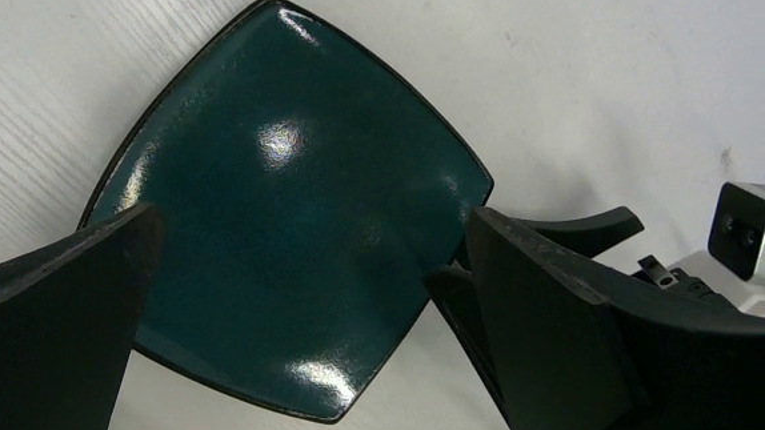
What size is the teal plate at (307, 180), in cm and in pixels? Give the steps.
True size ≈ 18.3 cm
Edge pixels: (171, 368), (387, 66)
Size in pixels = √((387 - 171)² + (368 - 66)²) = 371 px
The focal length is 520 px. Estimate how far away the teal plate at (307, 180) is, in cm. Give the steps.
Distance = focal length × true size / size in pixels = 520 × 18.3 / 371 = 25.6 cm
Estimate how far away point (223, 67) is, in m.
0.238
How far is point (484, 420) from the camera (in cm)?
35.2
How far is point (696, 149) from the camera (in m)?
0.395
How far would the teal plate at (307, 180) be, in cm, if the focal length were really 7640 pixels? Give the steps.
Distance = focal length × true size / size in pixels = 7640 × 18.3 / 371 = 376.9 cm
